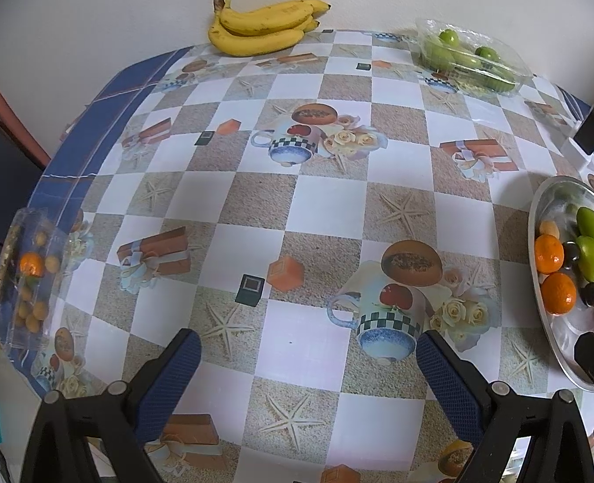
- distance from camera to the spot at pixel x=356, y=125 in inches?
- About 11.0 inches from the camera.
- distance from camera to the spot at pixel x=247, y=37 in inches?
- About 14.4 inches from the camera.
- distance from camera to the spot at pixel x=367, y=373 in inches?
- About 7.0 inches from the camera.
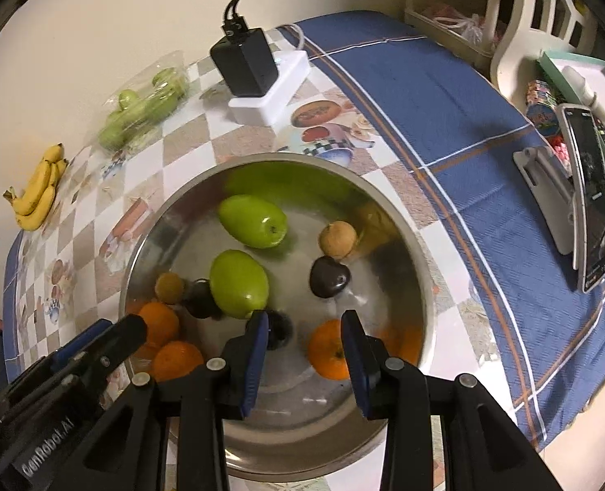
- distance from camera to the spot at pixel x=449, y=174 in inches?
- About 7.2 inches from the camera.
- distance from camera to the spot at pixel x=209, y=296 in inches?
- About 6.7 inches from the camera.
- distance from camera to the spot at pixel x=398, y=93 in inches?
- About 8.8 inches from the camera.
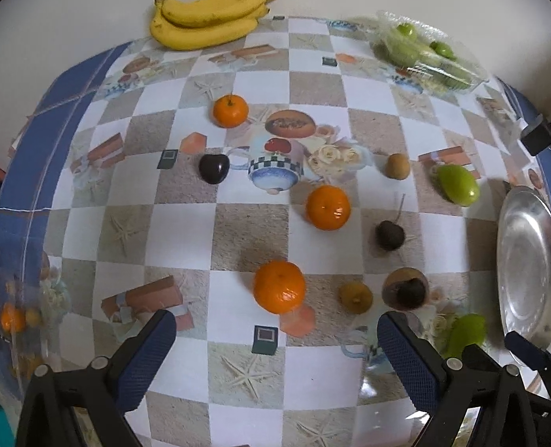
- distance from camera to the spot at pixel x=184, y=339 in inches?
- About 7.2 inches from the camera.
- distance from camera to the spot at pixel x=264, y=407 in inches?
- About 6.5 inches from the camera.
- distance from camera to the spot at pixel x=222, y=262 in inches?
- About 8.0 inches from the camera.
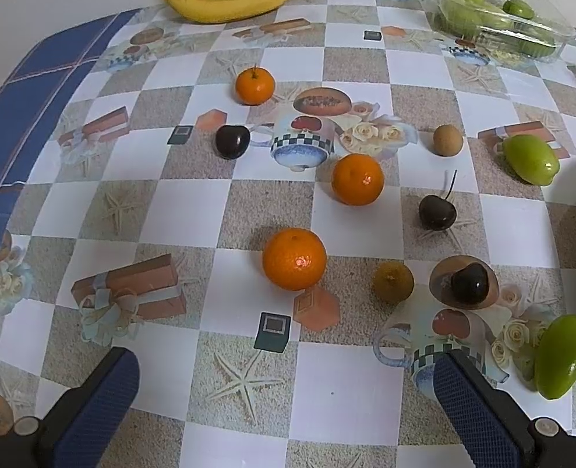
- distance from camera to the spot at pixel x=245, y=339 in inches?
- About 8.7 inches from the camera.
- distance from camera to the spot at pixel x=192, y=371 in inches?
- About 8.5 inches from the camera.
- distance from camera to the spot at pixel x=160, y=385 in inches?
- About 8.3 inches from the camera.
